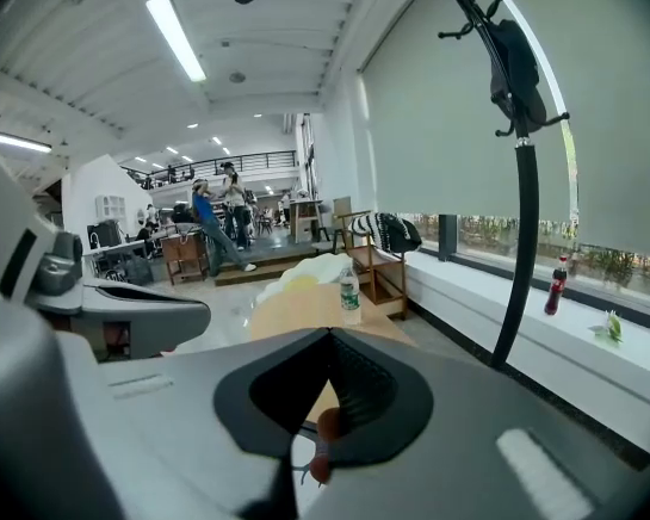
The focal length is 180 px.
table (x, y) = (286, 310)
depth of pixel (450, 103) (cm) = 70.6
